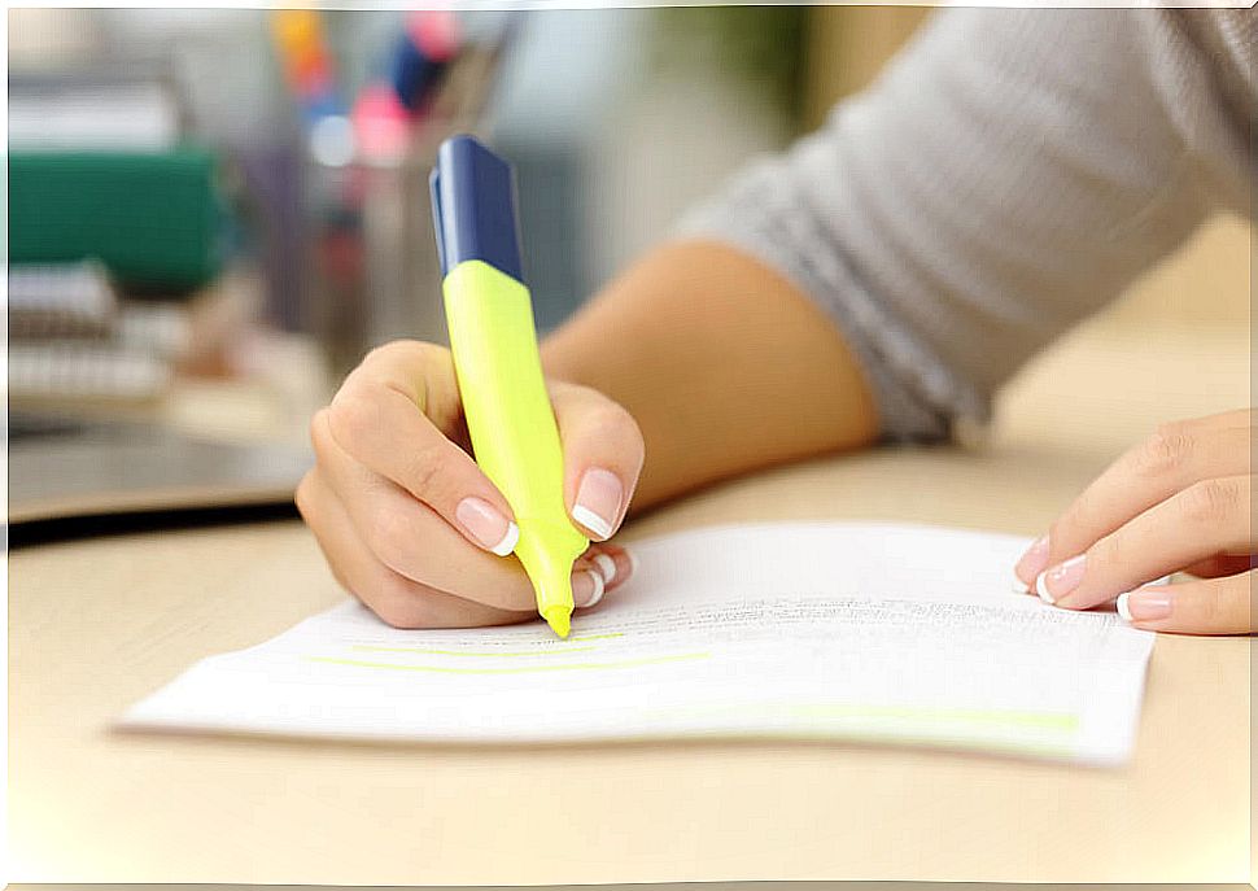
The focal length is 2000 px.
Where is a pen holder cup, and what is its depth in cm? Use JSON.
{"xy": [372, 256], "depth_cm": 98.6}
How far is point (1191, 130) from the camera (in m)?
0.674
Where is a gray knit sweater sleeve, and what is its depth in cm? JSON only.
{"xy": [999, 188], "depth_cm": 74.0}
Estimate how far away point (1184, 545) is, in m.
0.529
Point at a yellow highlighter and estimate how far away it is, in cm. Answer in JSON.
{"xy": [503, 362], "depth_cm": 55.2}
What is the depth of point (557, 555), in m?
0.521
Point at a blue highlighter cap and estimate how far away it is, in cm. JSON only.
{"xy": [475, 208], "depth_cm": 57.5}
